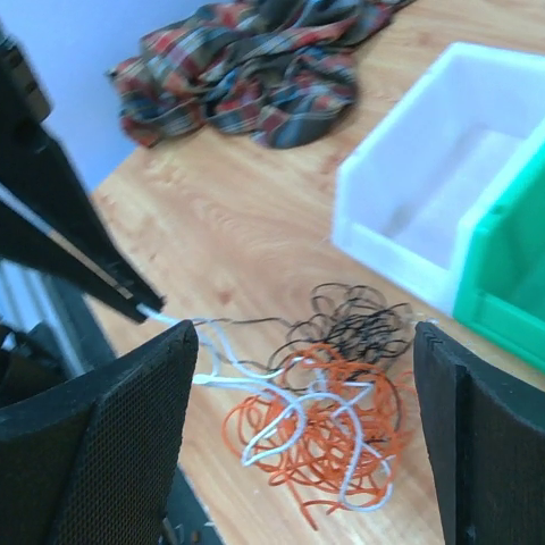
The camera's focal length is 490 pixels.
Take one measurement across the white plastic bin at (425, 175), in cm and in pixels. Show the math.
Real size ≈ 18.5 cm
Edges: (376, 270), (513, 51)
Apparent size = √((513 − 376)² + (270 − 51)²) = 258 px
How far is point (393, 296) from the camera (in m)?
0.378
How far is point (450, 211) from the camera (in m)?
0.396
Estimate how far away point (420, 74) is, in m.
0.504
